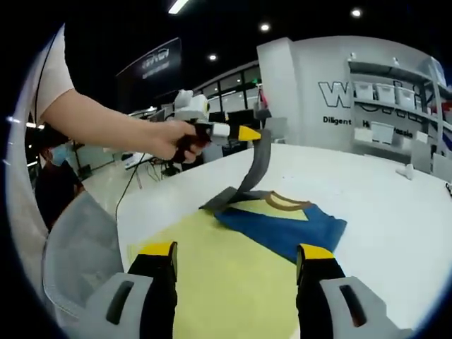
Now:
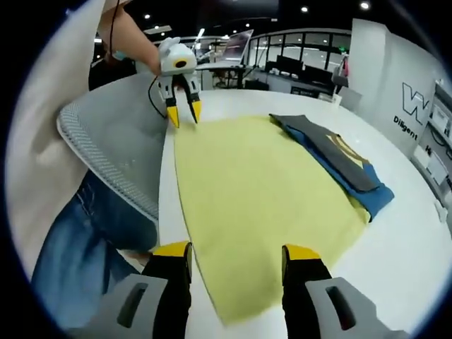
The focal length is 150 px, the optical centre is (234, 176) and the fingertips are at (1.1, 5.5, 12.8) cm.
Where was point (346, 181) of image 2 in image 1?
[291, 248]
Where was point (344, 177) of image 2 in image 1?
[287, 246]
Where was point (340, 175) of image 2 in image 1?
[283, 245]
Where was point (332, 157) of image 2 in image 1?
[271, 229]
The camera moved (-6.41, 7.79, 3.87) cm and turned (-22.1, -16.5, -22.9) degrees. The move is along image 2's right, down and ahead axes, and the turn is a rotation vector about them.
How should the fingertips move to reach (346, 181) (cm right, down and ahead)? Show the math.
Same point in image 1: (291, 248)
Lens distortion: too large to triangulate
Estimated depth ≈ 21.3 cm
Right of the camera ≈ 19.9 cm
Down from the camera ≈ 0.7 cm
From the fingertips = (right, down, depth) − fingertips = (19.9, 0.7, 21.3) − (1.1, 5.5, 12.8) = (18.8, -4.8, 8.5) cm
Is that point where the fingertips would close? no
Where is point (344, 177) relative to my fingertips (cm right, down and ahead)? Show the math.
Same point in image 1: (287, 246)
Lens distortion: too large to triangulate
Estimated depth ≈ 21.7 cm
Right of the camera ≈ 19.7 cm
Down from the camera ≈ 0.1 cm
From the fingertips = (right, down, depth) − fingertips = (19.7, 0.1, 21.7) − (1.1, 5.5, 12.8) = (18.6, -5.4, 8.9) cm
Is that point where the fingertips would close? no
